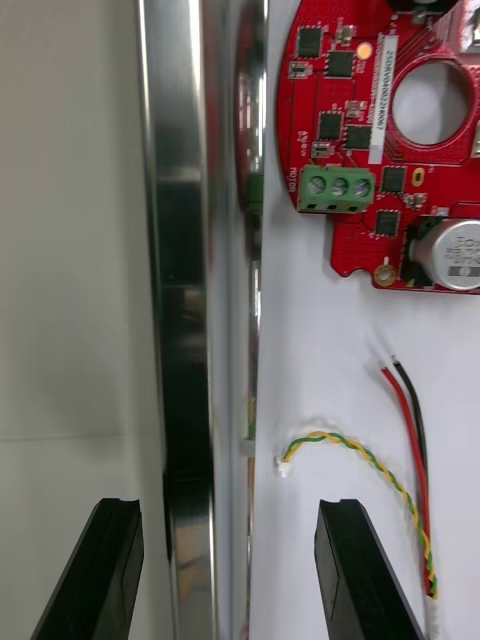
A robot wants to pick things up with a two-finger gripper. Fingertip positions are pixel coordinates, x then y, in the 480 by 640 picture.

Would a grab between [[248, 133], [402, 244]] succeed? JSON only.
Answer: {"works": false, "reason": "blocked"}

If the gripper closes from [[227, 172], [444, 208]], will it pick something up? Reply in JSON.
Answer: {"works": false, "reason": "blocked"}

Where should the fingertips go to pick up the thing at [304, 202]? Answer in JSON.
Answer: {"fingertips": [[321, 253], [333, 120]]}

